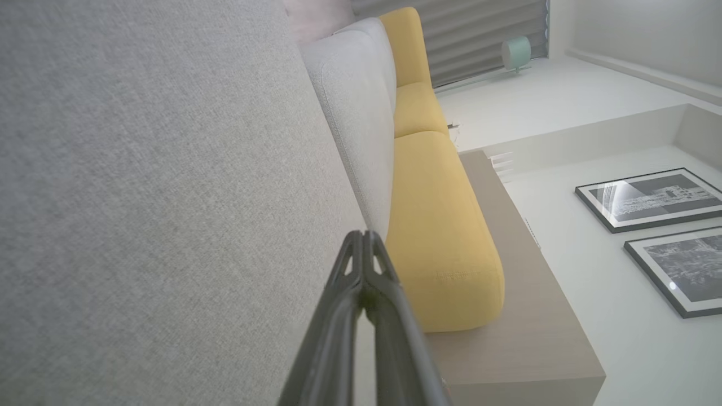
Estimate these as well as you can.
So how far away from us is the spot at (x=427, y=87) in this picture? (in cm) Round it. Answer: 252
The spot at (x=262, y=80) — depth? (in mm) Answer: 255
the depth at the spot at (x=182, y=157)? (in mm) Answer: 160
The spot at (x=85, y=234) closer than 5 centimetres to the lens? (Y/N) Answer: N
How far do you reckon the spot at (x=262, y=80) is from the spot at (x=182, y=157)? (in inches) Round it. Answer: 5
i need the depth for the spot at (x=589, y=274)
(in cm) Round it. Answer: 124
